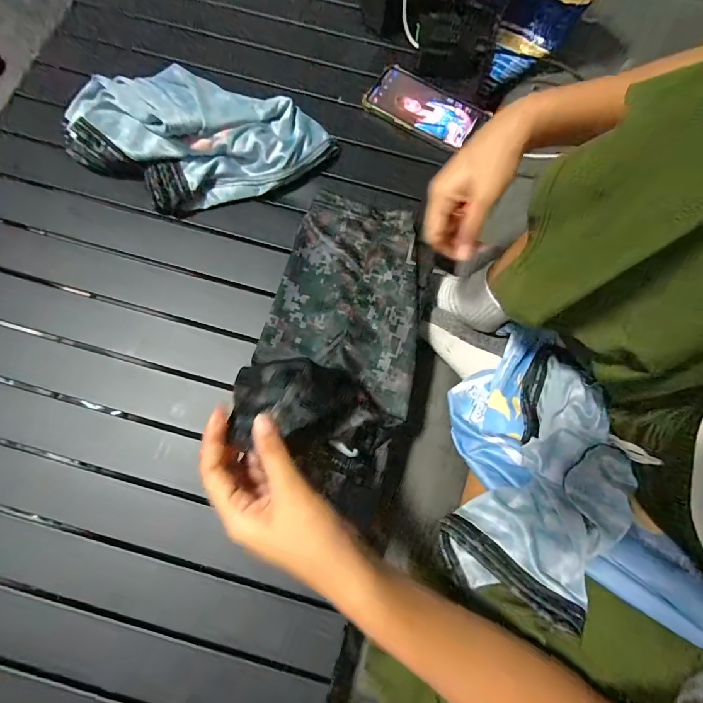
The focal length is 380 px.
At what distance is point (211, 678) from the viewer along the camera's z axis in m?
0.344

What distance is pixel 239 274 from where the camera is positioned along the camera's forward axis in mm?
451

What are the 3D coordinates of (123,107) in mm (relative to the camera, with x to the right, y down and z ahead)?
(-267, -286, 443)

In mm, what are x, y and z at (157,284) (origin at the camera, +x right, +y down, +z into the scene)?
(-228, -79, 445)

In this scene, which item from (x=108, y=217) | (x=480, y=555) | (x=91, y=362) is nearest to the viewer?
(x=480, y=555)

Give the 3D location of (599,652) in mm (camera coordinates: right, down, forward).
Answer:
(286, 348, 437)

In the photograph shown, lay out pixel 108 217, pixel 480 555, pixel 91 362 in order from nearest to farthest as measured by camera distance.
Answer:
pixel 480 555 < pixel 91 362 < pixel 108 217

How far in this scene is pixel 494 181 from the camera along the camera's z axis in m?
0.314

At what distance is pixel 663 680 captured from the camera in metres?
0.407

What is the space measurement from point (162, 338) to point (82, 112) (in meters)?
0.294

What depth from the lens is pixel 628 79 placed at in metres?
0.291

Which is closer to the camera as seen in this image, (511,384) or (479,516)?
(479,516)

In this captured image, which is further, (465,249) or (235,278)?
(235,278)

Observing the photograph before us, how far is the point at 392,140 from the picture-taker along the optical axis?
1.678 ft

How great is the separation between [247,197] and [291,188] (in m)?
0.059

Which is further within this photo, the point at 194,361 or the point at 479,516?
the point at 194,361

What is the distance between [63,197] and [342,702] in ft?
2.062

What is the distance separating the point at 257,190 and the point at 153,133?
0.128 metres

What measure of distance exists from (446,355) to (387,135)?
30.8 centimetres

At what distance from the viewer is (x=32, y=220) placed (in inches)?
17.96

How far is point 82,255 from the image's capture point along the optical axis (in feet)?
1.465

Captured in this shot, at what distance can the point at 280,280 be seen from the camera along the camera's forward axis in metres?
0.449

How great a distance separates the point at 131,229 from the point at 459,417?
45.7cm
